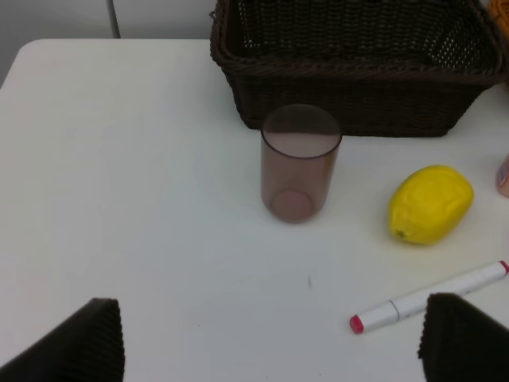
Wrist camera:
Please say whether the cup lies to the right of the robot's hand. Write 1 for yes and 0 for no.
1
how far ahead of the gripper tips is the cup along its axis
About 25.7 cm
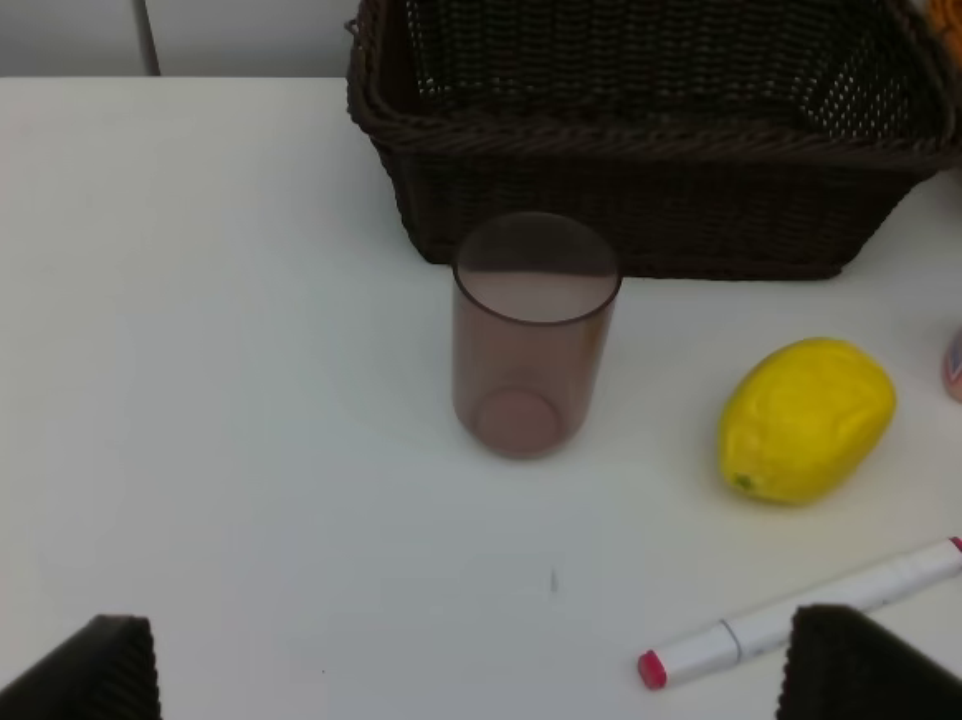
Please say whether the deep dark basket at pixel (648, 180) lies to the right of the robot's hand. Write 1 for yes and 0 for no.
1
how far ahead of the gripper tips is the deep dark basket along its axis
About 36.9 cm
